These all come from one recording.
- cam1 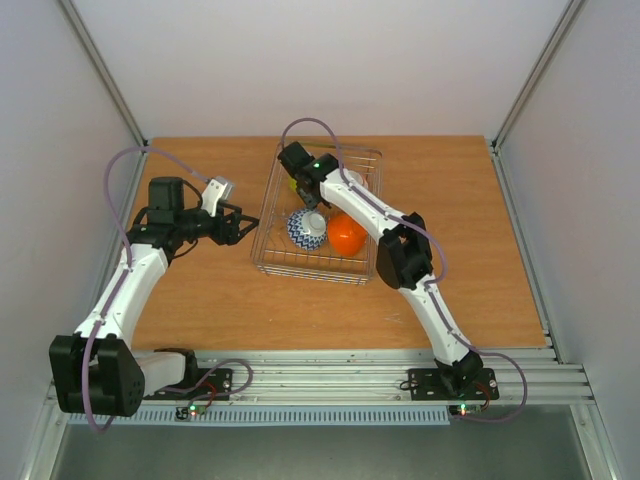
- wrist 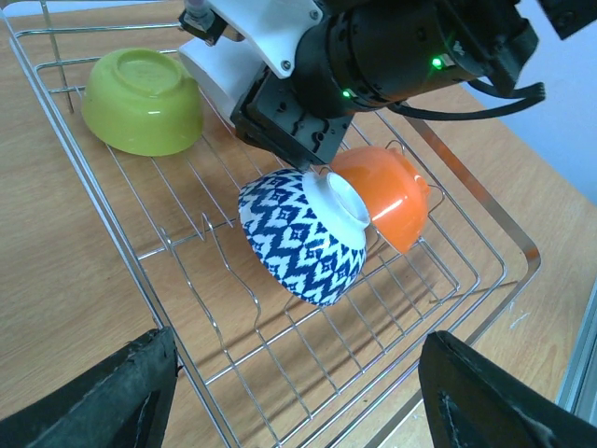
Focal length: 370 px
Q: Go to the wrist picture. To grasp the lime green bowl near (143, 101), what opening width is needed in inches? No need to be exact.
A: Approx. 4 in
